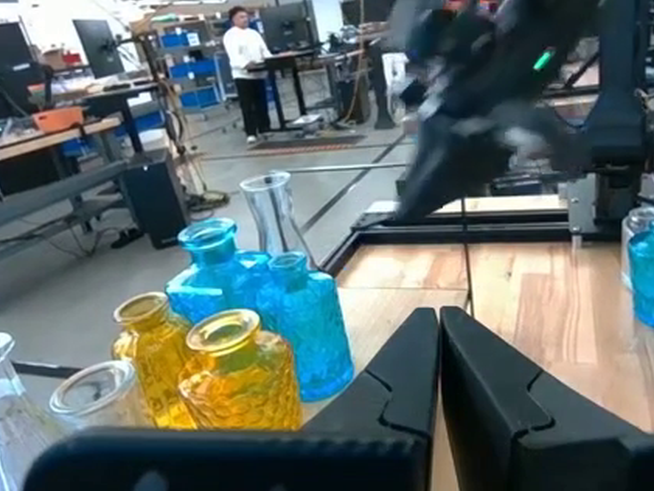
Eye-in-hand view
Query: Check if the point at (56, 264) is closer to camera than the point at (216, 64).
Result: Yes.
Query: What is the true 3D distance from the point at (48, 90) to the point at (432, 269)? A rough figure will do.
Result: About 3.9 metres.
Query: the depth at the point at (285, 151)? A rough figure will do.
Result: About 5.1 metres.
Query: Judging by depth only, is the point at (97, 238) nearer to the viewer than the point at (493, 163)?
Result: No.
